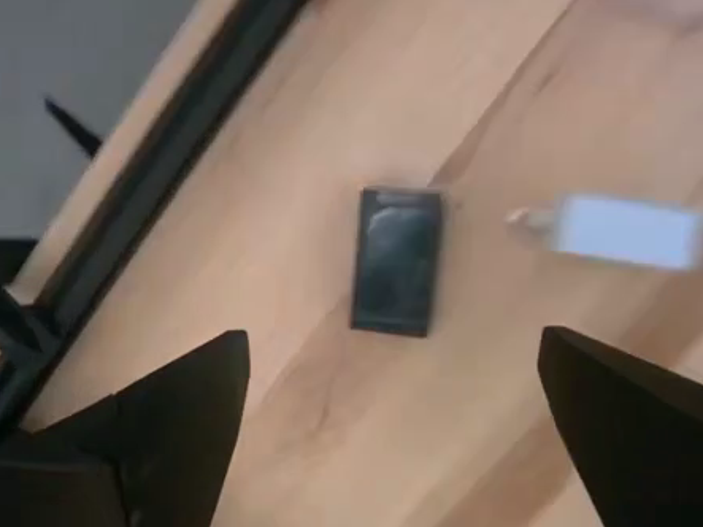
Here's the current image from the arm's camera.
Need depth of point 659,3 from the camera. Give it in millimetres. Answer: 207 mm, roughly.
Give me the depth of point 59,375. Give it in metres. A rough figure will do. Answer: About 0.26 m.
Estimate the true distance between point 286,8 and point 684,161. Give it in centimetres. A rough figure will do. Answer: I'd say 18 cm.
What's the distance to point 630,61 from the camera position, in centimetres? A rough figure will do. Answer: It's roughly 21 cm from the lens.
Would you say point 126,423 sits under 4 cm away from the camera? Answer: No
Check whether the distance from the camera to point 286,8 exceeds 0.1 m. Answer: Yes
